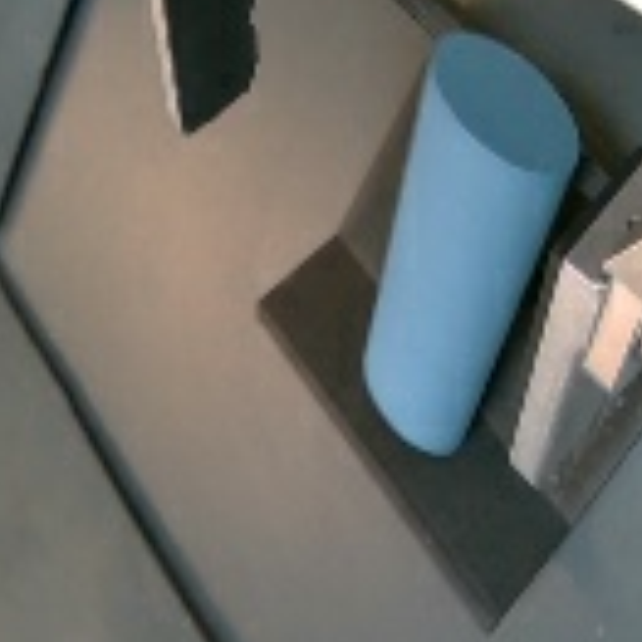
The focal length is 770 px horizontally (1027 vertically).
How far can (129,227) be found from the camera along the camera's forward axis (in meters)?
0.367

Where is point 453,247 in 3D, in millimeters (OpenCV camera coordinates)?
(35, -14, 202)

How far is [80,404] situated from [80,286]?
0.045 metres

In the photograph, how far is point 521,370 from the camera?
10.27 inches

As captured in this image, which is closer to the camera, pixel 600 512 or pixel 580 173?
pixel 580 173

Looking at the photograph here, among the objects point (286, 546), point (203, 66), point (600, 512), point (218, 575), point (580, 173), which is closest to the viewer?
point (203, 66)

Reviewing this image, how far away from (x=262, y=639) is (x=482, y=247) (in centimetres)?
19.4

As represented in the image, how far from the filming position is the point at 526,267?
0.672 feet

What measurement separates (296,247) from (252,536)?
98 millimetres

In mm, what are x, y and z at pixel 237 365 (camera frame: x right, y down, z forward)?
(-36, 15, 336)

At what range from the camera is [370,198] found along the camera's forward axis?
0.291m

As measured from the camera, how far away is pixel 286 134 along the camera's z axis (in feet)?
1.042

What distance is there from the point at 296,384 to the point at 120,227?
0.114 m

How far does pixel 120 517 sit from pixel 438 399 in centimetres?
18.9

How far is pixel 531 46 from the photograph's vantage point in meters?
0.263

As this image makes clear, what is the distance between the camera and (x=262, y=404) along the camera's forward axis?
1.080ft

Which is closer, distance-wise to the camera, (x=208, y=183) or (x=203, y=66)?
(x=203, y=66)

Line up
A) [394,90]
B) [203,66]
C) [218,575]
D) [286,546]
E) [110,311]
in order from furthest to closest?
[110,311] → [218,575] → [286,546] → [394,90] → [203,66]

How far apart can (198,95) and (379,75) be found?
0.151 metres

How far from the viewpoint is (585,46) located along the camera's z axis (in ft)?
0.832

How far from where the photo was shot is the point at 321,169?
310 mm

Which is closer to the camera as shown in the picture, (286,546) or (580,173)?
(580,173)

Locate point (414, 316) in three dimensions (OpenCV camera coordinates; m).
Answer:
(0.028, -0.001, 0.227)
